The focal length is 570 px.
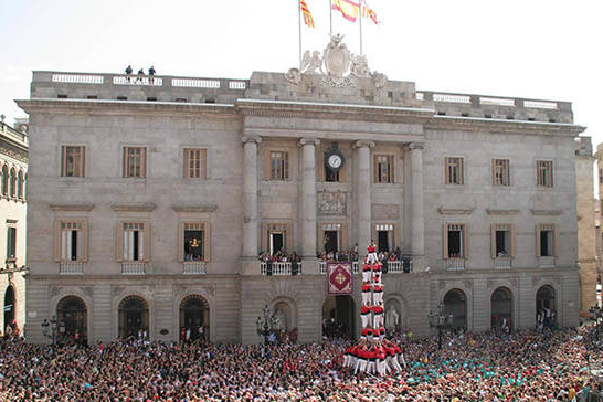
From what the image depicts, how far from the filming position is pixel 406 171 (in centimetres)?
4065

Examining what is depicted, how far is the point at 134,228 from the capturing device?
123ft

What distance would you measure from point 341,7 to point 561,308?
27953 mm

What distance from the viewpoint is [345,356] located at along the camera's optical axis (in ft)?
97.3

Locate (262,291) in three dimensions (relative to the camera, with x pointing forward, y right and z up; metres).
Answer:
(36.81, -2.53, -5.82)

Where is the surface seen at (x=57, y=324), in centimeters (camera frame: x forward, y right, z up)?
(3603, -1528, -773)

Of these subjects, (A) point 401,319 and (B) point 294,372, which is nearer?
(B) point 294,372

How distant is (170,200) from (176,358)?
40.1 ft

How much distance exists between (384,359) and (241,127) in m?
18.7

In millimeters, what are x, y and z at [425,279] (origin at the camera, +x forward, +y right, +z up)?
(39284, 8631, -5483)

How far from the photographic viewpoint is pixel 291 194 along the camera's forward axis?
39.2 meters

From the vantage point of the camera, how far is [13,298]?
47177 millimetres

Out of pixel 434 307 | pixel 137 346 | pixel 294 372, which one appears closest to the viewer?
pixel 294 372

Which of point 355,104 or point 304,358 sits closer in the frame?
point 304,358

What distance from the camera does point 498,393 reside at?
21.6 metres

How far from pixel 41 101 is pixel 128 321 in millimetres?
15103

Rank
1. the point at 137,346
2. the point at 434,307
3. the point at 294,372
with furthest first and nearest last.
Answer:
the point at 434,307, the point at 137,346, the point at 294,372

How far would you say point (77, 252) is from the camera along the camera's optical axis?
36.9 metres

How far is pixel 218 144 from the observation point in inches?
1530

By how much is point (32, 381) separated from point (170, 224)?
15.6 meters

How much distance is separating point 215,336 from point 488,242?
21.1 m

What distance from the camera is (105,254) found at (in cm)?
3711
